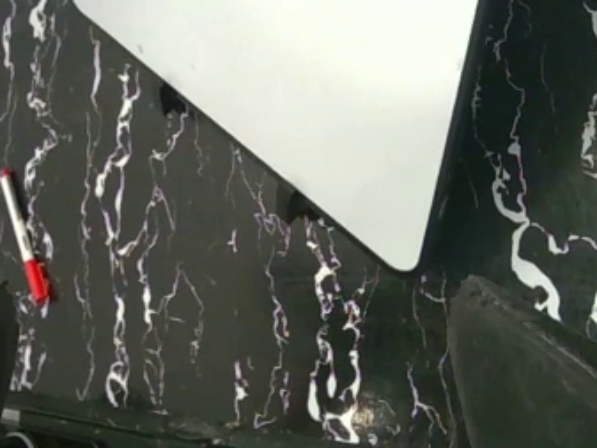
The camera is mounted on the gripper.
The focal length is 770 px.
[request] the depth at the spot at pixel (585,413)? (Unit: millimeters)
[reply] Approximately 93 mm.
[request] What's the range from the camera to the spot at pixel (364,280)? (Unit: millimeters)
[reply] Approximately 496 mm.
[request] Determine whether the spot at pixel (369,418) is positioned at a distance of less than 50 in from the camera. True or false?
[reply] True.
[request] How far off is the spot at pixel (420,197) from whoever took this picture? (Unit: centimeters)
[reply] Approximately 40.2 cm.
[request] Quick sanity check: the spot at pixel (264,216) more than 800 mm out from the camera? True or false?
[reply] False.
